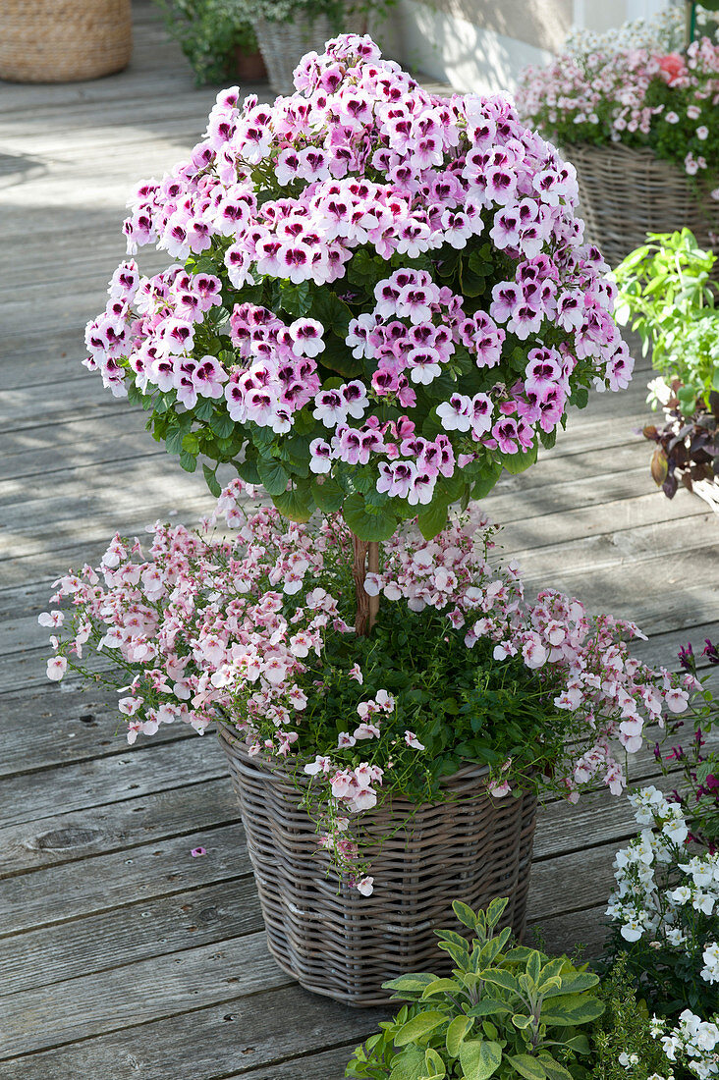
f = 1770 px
**Question:** Work out how far the basket rim @ 292,778 is from the flower tree crown @ 362,298. Roughly is fine.
**Answer:** 0.5 m.

**Question:** Say how far the spot at pixel 438,465 is from the spot at pixel 362,833. Roughly is fine.
**Answer:** 0.4 m.

**Question:** Tell me whether the basket rim @ 292,778 is closer to the camera than the spot at pixel 193,813. True or false?
**Answer:** True.

**Question:** Need to know if the spot at pixel 18,694 is further from the camera than the spot at pixel 438,465. True or false?
**Answer:** True.

**Question:** i need the depth for the spot at pixel 362,833
Roughly is fine.
**Answer:** 1.8 m.

**Question:** please estimate depth for the flower tree crown @ 362,298
Roughly is fine.
**Answer:** 1.6 m.

